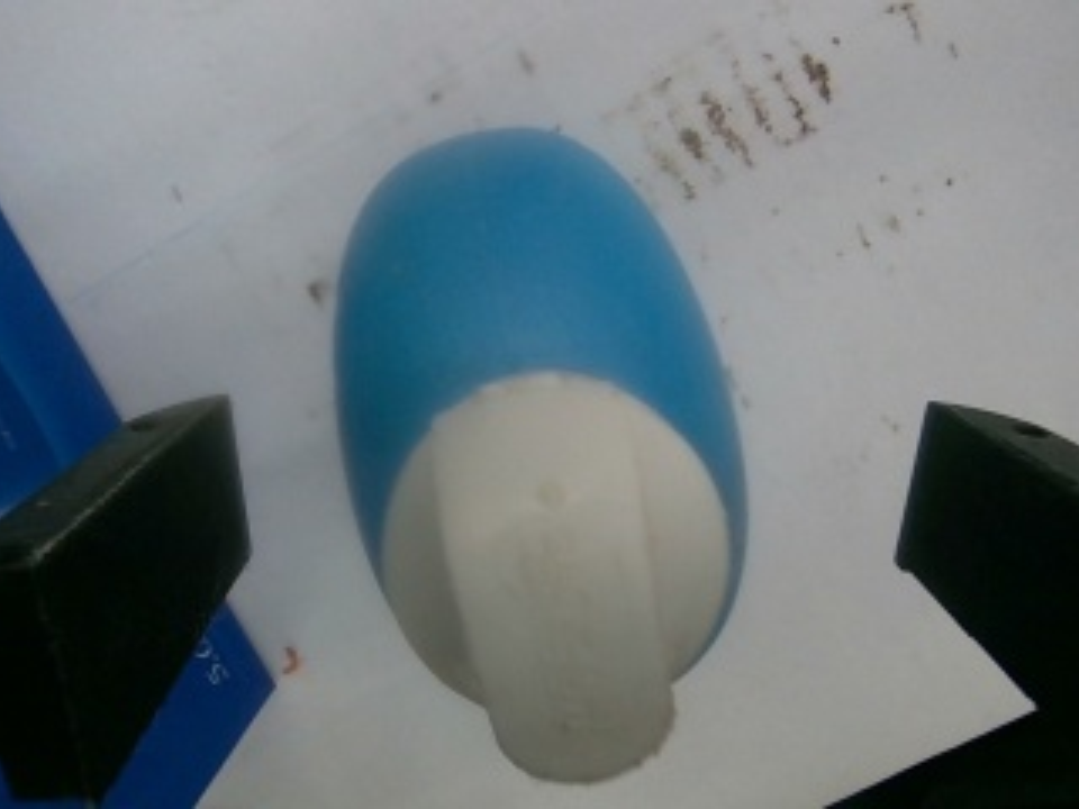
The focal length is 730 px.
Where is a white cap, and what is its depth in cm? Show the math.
Position in the image: (554, 524)
Edge pixels: (438, 419), (668, 680)
Size in the image = √((668 − 438)² + (680 − 419)²) = 348 px
True size ≈ 3.1 cm
Distance from the camera = focal length × true size / size in the image = 730 × 3.1 / 348 = 6.5 cm
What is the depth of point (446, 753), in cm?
27.4
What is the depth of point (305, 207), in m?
0.25
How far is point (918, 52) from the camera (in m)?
0.23
